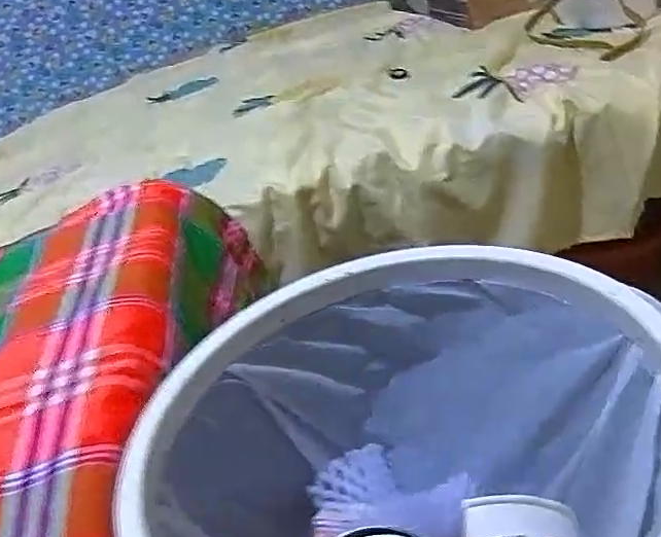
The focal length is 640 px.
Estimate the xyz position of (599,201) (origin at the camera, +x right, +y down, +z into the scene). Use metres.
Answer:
(0.323, -0.094, 0.718)

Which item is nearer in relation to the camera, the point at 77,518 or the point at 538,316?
the point at 77,518

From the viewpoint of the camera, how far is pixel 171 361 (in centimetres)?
35.8

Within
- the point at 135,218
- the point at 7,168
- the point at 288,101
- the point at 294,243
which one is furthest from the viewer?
the point at 7,168

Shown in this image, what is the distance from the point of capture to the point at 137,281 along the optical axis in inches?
16.16

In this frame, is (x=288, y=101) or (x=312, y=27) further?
(x=312, y=27)

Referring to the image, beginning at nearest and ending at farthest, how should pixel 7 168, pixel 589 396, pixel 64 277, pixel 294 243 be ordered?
pixel 589 396
pixel 64 277
pixel 294 243
pixel 7 168

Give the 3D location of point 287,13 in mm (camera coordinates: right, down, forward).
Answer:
(-96, -655, 1519)

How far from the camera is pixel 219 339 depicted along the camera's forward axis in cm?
31.1

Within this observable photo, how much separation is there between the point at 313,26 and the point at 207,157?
77.1 centimetres

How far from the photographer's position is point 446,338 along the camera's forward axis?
33.9 cm

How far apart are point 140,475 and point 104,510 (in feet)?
0.07

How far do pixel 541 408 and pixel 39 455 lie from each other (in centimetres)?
25.1

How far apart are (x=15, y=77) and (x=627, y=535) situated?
1.59m

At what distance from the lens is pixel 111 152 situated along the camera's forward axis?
103.1 cm

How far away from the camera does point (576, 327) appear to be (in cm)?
28.6

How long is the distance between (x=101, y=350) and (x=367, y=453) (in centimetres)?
16.6

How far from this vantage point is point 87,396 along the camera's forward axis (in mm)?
304

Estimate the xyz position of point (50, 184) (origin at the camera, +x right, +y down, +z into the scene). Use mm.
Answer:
(-462, -158, 991)

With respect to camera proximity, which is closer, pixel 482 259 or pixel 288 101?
pixel 482 259

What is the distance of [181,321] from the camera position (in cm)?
40.4

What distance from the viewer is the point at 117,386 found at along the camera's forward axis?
309mm

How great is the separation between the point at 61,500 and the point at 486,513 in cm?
18.3
